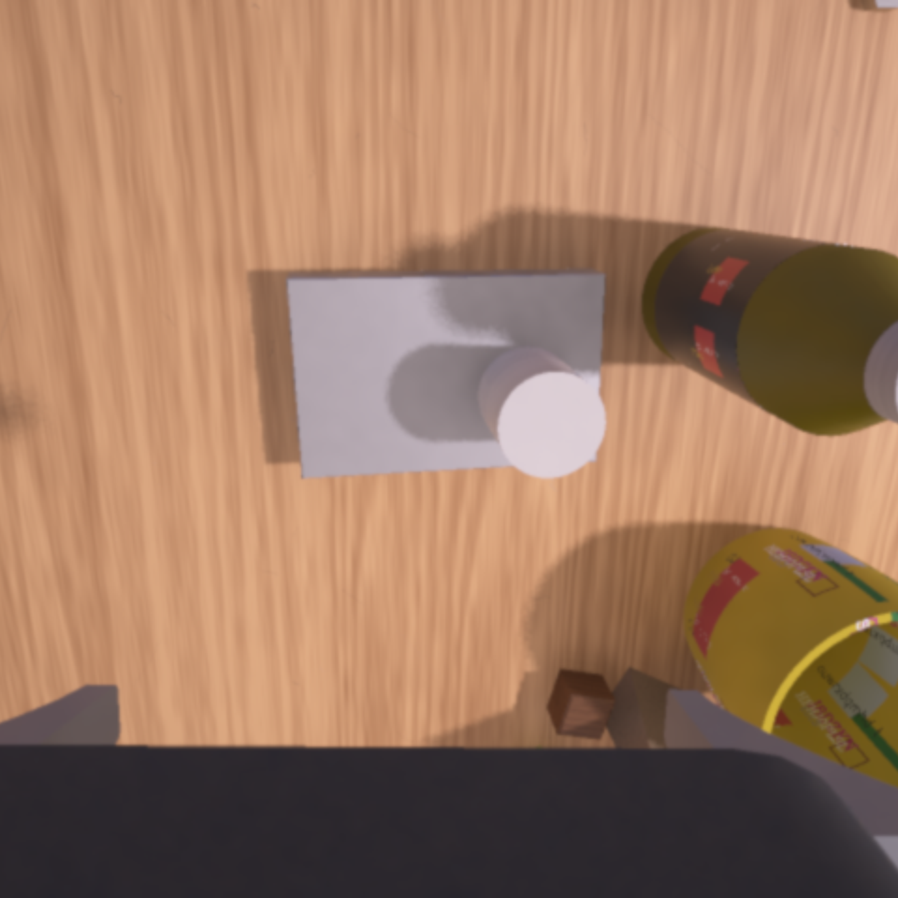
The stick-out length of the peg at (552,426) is 4.2 cm.
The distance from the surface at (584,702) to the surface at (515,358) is 16.7 cm.
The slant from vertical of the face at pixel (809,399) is 29°.
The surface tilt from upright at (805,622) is 1°.
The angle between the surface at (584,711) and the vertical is 90°.
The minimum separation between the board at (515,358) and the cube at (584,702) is 11.0 cm.
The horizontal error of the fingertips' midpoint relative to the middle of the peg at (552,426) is 6.3 cm.
